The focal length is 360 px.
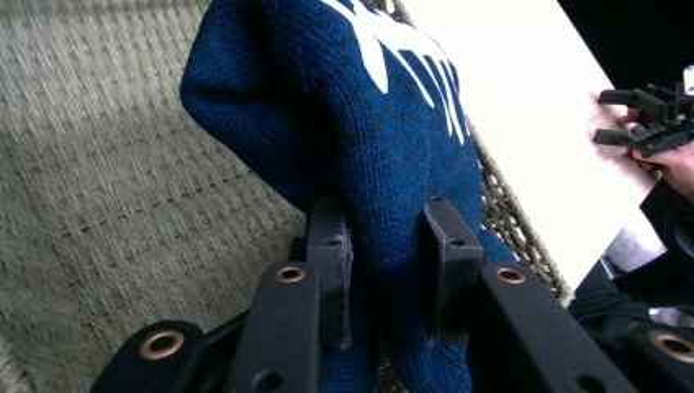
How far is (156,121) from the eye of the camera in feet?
0.871

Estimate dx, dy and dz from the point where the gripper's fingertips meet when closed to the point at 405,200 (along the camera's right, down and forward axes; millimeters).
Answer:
(5, -7, -26)

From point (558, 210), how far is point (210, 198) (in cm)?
41.8

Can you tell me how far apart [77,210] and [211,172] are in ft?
0.287

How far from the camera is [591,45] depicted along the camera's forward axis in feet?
2.328

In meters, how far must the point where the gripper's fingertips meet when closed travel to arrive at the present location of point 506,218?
0.162

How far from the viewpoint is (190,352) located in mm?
56

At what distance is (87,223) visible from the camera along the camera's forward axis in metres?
0.227

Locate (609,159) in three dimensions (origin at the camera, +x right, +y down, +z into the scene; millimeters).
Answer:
(404, -57, 542)

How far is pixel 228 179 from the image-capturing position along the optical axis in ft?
0.903

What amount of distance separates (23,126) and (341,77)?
255 mm

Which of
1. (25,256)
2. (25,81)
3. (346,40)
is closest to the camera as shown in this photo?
(346,40)

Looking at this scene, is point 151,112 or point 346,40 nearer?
point 346,40

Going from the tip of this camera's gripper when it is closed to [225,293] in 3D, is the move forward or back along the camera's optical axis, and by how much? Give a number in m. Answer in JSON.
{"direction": "forward", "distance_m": 0.136}

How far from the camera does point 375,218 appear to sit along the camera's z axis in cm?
8.6

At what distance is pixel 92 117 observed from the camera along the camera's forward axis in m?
0.248

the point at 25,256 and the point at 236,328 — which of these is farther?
the point at 25,256

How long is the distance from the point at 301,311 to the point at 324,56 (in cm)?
5.7

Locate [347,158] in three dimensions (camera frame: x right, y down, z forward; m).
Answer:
(0.000, -0.009, 0.085)

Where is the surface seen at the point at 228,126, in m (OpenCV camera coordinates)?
(-0.033, -0.019, 0.097)

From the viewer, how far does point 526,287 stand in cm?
6.8

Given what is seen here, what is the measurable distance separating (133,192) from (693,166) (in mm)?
706

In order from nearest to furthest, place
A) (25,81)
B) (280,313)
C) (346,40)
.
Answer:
(280,313) → (346,40) → (25,81)

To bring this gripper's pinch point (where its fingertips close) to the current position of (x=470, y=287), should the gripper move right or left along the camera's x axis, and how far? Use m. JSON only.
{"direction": "right", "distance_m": 0.017}

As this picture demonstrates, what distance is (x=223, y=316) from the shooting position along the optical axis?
245 mm

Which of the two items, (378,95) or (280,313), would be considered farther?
(378,95)
